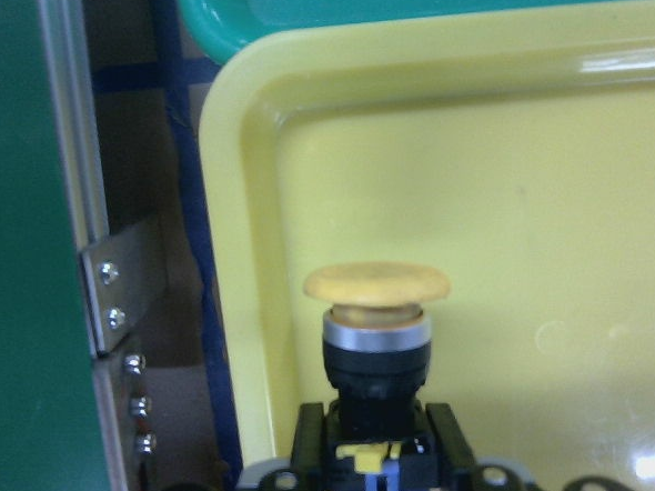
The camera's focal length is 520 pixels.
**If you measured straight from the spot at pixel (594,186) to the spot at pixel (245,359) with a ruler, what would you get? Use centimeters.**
16.0 centimeters

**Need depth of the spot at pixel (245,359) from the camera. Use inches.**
7.9 inches

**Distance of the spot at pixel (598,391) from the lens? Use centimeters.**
23.3 centimeters

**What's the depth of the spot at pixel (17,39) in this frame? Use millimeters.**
138 millimeters

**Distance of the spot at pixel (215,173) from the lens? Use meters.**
0.187 meters

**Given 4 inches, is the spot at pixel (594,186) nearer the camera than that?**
no

